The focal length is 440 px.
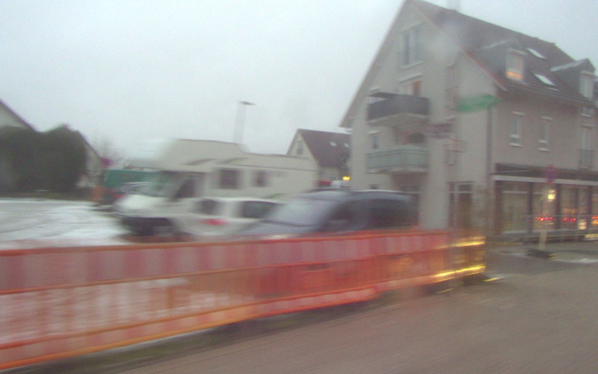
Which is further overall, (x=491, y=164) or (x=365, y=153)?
(x=365, y=153)

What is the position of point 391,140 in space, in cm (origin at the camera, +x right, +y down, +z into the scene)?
(554, -270, 2729)

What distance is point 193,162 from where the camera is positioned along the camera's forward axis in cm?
1243

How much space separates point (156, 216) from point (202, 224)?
218 centimetres

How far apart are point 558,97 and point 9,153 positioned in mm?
31246

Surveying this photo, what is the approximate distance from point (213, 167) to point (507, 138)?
1518cm

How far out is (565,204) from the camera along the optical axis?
2440 centimetres

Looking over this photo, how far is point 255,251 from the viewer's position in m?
5.26

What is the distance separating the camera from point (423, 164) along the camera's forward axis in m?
24.2

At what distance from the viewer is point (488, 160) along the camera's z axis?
21.6m

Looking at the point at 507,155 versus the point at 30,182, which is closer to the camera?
the point at 507,155

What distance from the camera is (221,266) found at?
15.8 feet

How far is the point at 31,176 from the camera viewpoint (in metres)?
27.4

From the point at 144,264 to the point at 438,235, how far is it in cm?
589

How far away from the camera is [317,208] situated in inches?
387

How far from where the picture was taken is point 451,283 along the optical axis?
7.85 m

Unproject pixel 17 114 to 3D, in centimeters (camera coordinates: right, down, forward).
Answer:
(-2701, -667, 4207)

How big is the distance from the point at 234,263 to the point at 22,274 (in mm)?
2143

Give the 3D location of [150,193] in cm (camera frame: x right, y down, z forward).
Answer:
(-410, 18, 1212)

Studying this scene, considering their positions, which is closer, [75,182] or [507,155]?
[507,155]

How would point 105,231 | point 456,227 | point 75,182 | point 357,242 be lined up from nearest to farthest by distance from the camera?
point 357,242
point 456,227
point 105,231
point 75,182

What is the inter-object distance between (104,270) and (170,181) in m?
8.62

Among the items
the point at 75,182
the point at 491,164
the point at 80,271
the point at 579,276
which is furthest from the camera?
the point at 75,182
